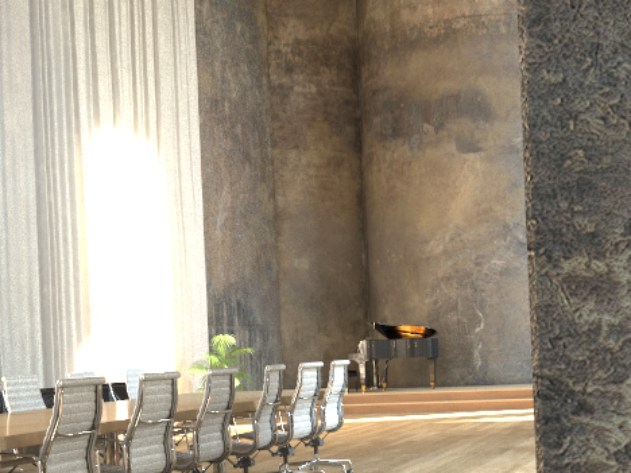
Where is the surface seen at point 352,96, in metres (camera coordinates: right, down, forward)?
(0.80, -2.92, 25.38)

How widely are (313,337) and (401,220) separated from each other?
301 centimetres

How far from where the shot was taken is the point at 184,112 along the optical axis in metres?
19.9

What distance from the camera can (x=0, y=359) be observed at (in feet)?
46.8

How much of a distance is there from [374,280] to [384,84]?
13.0 feet

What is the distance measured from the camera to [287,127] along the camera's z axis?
2449 cm

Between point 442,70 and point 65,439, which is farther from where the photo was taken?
point 442,70

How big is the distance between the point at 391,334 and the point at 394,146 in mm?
3955

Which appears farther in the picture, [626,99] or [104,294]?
[104,294]

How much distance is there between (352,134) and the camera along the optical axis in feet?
82.9

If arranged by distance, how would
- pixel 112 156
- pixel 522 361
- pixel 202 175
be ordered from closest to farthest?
pixel 112 156 → pixel 202 175 → pixel 522 361

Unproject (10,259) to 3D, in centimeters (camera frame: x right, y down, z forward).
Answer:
(-371, 30, 1473)

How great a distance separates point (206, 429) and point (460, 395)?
1324 centimetres

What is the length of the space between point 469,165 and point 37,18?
31.8 ft

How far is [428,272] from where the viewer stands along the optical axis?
23.0 m

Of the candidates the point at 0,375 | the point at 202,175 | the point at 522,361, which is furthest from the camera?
the point at 522,361

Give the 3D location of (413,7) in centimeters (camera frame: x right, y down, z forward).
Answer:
(192, -442, 2358)

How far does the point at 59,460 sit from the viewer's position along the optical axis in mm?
5880

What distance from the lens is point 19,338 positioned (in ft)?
48.5

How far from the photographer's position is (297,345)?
78.9 ft

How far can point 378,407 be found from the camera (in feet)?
67.1

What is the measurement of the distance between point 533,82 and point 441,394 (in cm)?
1947
